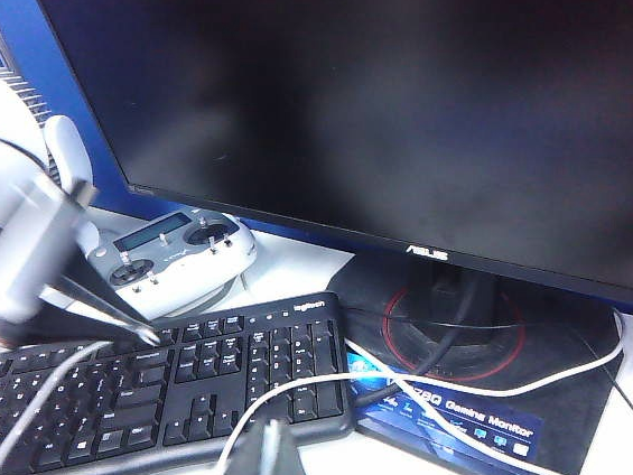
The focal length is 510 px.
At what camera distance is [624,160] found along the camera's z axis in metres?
0.25

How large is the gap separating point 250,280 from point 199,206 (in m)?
0.14

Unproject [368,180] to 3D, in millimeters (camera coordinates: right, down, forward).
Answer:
(35, -38, 342)

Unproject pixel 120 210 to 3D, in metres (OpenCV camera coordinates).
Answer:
(-0.314, -0.044, 0.819)

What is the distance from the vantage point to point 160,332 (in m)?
0.49

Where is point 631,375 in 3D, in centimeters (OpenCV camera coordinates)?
(25.2, 11.1, 41.1)

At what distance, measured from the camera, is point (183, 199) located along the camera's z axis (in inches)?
18.60

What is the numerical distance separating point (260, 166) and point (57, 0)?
0.633 ft

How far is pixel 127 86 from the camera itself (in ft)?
1.32

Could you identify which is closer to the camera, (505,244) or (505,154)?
(505,154)

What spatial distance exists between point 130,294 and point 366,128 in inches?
12.37

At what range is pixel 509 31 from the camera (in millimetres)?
236

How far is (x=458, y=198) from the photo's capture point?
0.31 meters

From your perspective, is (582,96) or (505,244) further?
(505,244)

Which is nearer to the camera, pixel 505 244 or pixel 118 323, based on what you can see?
pixel 505 244

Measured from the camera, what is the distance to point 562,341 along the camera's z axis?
437 millimetres

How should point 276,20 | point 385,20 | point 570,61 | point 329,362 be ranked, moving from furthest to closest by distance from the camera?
point 329,362 → point 276,20 → point 385,20 → point 570,61

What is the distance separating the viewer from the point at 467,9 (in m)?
0.24

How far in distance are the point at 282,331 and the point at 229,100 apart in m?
0.21

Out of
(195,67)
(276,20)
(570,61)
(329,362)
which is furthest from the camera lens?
(329,362)

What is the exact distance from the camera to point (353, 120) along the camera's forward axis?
314 mm

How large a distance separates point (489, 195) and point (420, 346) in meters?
0.19

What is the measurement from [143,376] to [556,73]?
392 millimetres
